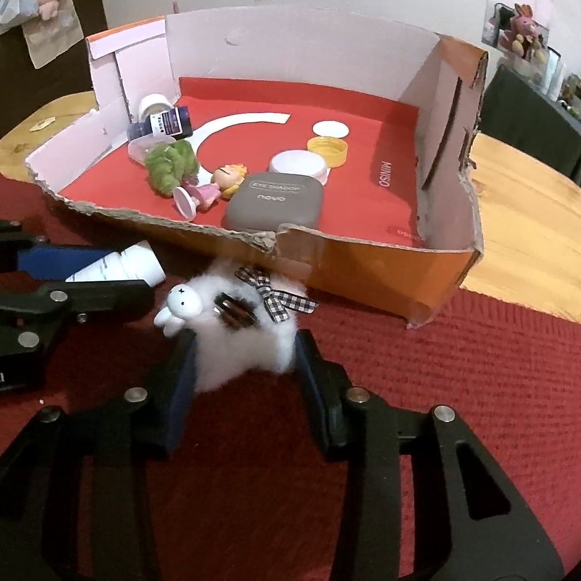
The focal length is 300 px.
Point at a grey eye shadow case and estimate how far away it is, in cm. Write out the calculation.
Pixel: (269, 201)
Endpoints: (230, 199), (320, 208)
Span in the image = sqrt((320 - 230)**2 + (208 - 199)**2) = 90 px
Actual span ~ 5.0 cm
Distance = focal length * actual span / span in the image = 300 * 5.0 / 90 = 16.7 cm
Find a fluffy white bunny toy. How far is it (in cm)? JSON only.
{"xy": [226, 353], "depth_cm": 11.9}
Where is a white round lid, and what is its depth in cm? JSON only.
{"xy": [328, 127], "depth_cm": 23.9}
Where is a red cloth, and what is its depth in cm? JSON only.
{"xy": [247, 499], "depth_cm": 9.2}
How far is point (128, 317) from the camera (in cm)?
13.7
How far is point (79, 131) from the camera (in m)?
0.21
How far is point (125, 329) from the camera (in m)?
0.14
